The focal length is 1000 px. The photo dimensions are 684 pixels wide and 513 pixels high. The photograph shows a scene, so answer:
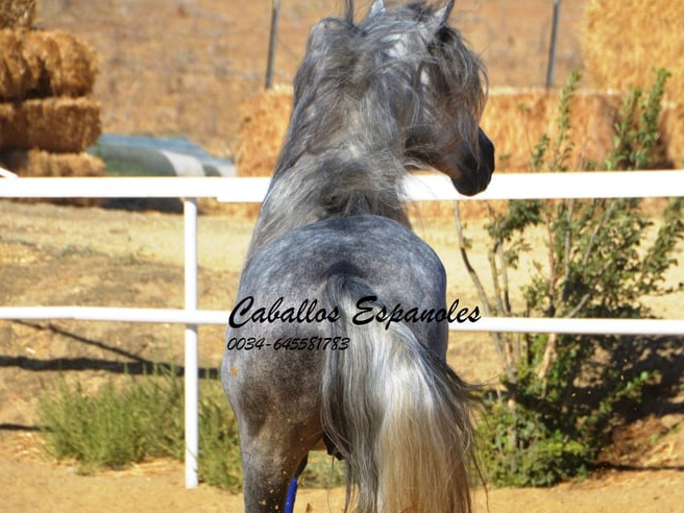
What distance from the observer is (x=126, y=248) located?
846 centimetres

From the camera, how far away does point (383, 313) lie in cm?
240

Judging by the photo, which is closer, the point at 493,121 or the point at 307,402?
the point at 307,402

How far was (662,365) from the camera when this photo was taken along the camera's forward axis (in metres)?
5.56

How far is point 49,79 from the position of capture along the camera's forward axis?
12.1 metres

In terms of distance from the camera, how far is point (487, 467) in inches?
200

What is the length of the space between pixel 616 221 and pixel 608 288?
0.35 m

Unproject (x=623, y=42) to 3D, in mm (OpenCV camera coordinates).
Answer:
(3664, -2794, 13061)

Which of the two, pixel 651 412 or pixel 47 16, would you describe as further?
pixel 47 16

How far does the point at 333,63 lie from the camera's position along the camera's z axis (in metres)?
2.94

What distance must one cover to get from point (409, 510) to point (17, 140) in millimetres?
10379

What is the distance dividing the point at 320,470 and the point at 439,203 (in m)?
4.61

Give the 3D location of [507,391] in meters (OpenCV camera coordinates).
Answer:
(0.85, 0.70, 5.18)

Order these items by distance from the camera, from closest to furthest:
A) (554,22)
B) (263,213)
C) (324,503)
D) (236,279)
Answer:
(263,213) → (324,503) → (236,279) → (554,22)

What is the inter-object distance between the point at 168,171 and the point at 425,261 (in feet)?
32.4

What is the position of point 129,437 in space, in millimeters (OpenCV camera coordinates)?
(-1161, 990, 5507)

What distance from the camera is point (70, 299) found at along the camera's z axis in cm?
673

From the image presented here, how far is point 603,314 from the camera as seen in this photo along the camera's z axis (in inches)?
210

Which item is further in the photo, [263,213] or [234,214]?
[234,214]

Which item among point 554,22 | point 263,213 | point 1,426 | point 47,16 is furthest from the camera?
point 47,16

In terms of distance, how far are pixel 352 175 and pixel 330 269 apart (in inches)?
17.3

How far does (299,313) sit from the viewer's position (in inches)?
96.7

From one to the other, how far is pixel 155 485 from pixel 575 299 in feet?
7.84
